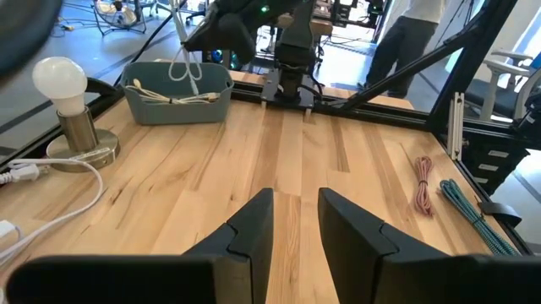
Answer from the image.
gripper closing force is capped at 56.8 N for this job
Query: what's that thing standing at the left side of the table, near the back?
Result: a small lamp with a bare bulb
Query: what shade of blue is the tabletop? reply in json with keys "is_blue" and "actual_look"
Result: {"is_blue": false, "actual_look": "light brown wood"}
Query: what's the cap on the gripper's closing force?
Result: 56.8 N
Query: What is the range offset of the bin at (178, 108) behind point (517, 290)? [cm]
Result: Approximately 48.4 centimetres.
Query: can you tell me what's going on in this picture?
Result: a robot's black gripper points out over a wooden tabletop with a lamp, a grey-green bin holding some cable, and a couple of bundled cords, with a person standing in the background.
